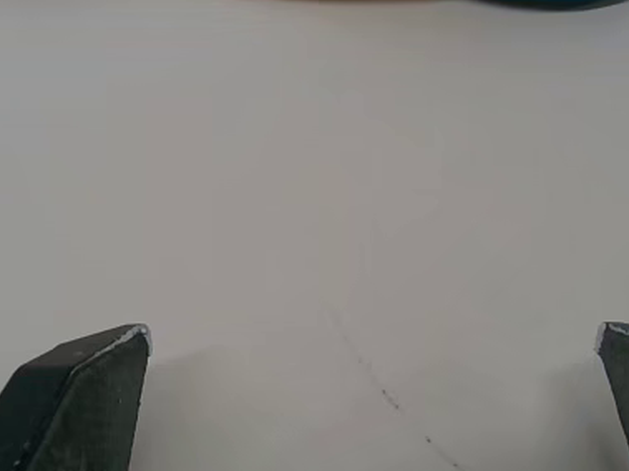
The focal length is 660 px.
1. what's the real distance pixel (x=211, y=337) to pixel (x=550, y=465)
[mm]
Just about 64 millimeters.
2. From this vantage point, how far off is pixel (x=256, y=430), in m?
Roughly 0.109 meters from the viewpoint.
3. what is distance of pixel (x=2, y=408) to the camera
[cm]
About 6.7 centimeters.
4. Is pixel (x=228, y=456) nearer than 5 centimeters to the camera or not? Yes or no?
no
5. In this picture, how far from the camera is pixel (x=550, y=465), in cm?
I'd say 10.4 centimeters.
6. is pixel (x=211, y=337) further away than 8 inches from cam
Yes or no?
no
